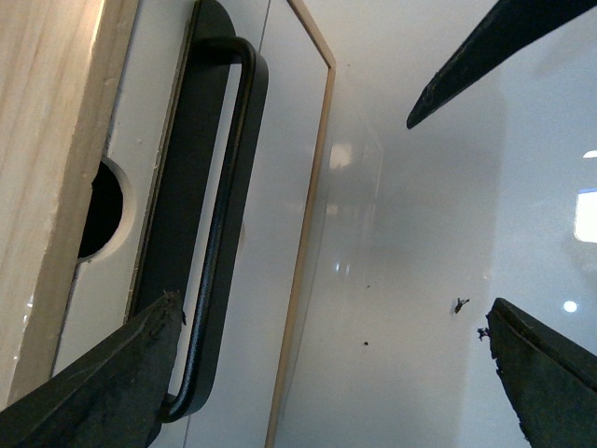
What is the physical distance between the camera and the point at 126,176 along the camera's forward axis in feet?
0.47

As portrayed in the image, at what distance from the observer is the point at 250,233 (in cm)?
23.8

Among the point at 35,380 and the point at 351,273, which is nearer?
the point at 35,380

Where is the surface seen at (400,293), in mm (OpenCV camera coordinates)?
(78, 49, 283)

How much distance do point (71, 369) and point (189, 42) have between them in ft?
0.45

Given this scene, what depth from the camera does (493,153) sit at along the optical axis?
0.894 ft

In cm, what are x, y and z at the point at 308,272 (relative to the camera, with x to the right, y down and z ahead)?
(0.9, 3.6, 31.8)

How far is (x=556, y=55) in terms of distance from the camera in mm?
266

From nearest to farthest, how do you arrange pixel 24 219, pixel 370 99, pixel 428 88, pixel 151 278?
1. pixel 428 88
2. pixel 24 219
3. pixel 151 278
4. pixel 370 99

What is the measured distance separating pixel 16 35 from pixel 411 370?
29.0cm

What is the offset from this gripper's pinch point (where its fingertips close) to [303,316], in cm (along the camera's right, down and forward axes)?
(-0.4, 5.2, 21.1)

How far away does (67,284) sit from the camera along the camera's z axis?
0.13 metres

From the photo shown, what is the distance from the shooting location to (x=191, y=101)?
160mm

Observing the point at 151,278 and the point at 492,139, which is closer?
the point at 151,278

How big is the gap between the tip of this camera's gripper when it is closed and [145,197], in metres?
0.09

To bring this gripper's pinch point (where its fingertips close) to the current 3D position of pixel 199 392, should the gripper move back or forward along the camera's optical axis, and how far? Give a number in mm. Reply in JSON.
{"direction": "forward", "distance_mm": 44}

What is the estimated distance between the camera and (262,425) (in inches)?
11.13

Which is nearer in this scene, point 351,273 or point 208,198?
point 208,198

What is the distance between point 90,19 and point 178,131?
4.8 centimetres

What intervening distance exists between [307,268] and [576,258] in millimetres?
191

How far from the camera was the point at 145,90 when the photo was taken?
0.472 ft

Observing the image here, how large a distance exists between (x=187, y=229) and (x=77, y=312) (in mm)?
53

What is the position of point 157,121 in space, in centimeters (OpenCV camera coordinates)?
(-5.8, -4.4, 15.1)

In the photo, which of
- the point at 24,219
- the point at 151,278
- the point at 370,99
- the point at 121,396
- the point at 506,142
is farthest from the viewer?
the point at 370,99

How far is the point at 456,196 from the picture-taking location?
0.28 m

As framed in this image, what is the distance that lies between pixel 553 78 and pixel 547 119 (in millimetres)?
31

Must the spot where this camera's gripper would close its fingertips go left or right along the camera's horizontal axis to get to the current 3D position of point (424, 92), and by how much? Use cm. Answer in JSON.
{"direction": "right", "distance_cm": 2.9}
